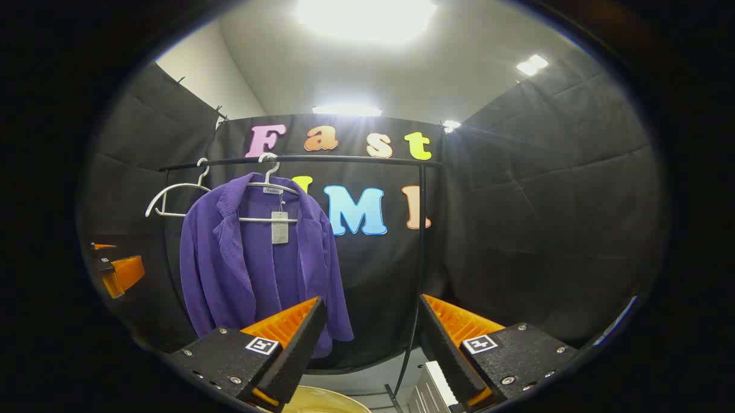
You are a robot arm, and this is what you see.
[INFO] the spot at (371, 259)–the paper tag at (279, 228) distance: 641 millimeters
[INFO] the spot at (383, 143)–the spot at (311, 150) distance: 487 millimeters
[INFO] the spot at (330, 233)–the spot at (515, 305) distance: 810 millimeters
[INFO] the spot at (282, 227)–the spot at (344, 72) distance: 2430 millimeters
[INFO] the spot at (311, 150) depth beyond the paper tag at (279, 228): 696 millimeters
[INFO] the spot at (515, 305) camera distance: 509 millimeters
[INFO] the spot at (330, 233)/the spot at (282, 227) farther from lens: the spot at (330, 233)
